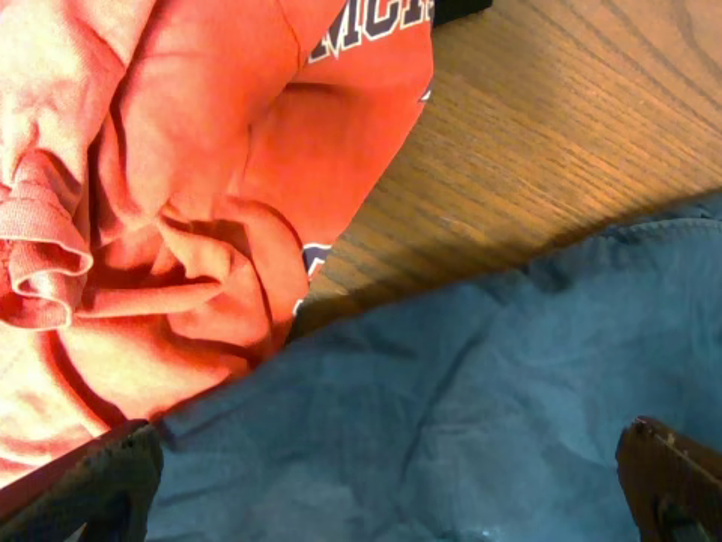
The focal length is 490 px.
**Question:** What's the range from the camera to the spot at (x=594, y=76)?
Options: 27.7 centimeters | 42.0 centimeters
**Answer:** 27.7 centimeters

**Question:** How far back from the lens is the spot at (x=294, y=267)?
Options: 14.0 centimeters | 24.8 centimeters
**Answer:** 24.8 centimeters

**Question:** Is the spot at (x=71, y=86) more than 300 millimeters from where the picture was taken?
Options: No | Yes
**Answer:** No

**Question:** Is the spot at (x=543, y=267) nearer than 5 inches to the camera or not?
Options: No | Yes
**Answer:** No

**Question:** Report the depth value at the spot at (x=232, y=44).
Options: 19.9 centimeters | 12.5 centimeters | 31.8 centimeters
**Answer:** 19.9 centimeters

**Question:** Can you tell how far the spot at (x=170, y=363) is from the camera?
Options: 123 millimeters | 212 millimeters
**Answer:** 212 millimeters

